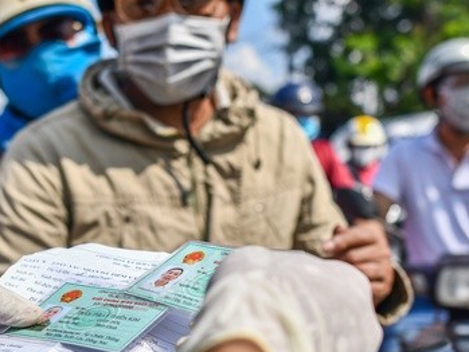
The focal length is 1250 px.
Estimate depth: the white latex glove @ <293, 333>.
Answer:
About 58.8 centimeters from the camera.
